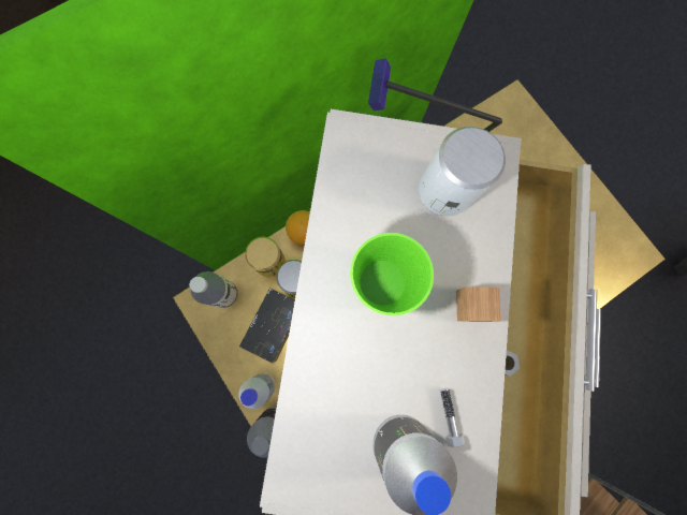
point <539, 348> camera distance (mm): 583
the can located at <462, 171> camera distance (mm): 426
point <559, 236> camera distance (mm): 584
